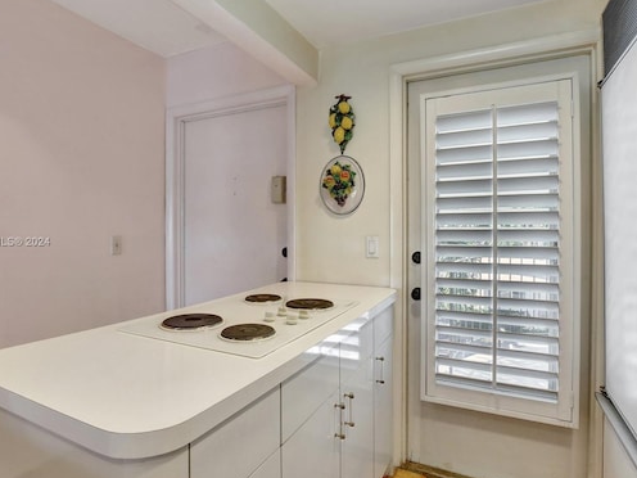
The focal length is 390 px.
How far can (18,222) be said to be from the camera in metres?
1.77

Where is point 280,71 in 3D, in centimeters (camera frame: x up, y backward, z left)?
(84, -197, 20)

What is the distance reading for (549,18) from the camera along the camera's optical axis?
1730 mm

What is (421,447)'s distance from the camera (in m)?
2.03

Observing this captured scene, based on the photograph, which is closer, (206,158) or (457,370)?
(457,370)

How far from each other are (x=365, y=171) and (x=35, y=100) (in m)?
1.66

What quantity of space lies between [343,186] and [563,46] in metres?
1.09

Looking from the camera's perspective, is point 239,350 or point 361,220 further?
point 361,220

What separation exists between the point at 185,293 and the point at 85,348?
65.4 inches

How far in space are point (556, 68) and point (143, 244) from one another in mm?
2390

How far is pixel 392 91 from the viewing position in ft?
6.45

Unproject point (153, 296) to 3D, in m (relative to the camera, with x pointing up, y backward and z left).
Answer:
(-0.38, -2.52, 1.09)

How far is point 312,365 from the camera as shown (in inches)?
41.0

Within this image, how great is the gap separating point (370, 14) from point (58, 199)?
70.3 inches

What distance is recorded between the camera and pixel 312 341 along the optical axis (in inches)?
40.9

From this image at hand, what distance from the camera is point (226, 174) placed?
2468 millimetres

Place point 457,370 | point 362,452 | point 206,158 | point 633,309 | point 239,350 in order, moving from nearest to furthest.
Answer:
1. point 239,350
2. point 633,309
3. point 362,452
4. point 457,370
5. point 206,158

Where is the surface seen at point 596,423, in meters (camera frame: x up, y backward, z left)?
(-0.76, -1.67, -1.14)

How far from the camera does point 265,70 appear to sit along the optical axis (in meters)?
2.24

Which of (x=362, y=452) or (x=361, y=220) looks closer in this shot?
(x=362, y=452)

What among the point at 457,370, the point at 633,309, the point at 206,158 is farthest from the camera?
the point at 206,158

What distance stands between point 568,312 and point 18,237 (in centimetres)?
248

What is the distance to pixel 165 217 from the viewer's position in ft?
8.42
